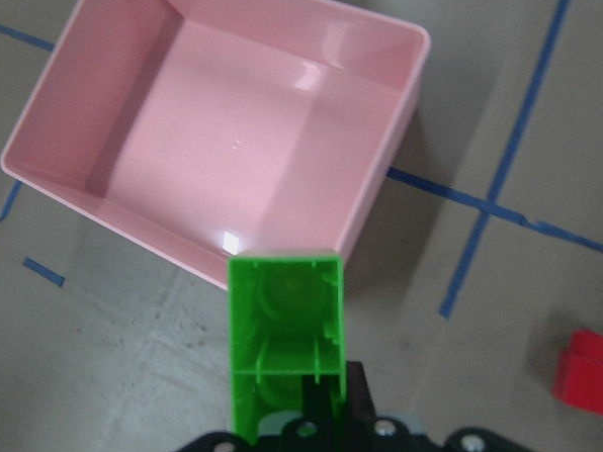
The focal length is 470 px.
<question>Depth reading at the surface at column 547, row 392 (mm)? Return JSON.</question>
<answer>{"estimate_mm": 383}</answer>
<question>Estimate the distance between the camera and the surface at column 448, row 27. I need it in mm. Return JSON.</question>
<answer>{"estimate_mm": 452}</answer>
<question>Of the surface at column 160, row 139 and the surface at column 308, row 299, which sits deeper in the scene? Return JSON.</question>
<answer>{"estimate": "surface at column 160, row 139"}</answer>
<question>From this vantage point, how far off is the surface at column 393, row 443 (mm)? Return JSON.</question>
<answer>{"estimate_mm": 108}</answer>
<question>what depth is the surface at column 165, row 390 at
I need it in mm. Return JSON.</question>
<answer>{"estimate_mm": 459}</answer>
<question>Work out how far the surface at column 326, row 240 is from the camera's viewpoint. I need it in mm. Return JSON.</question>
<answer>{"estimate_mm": 445}</answer>
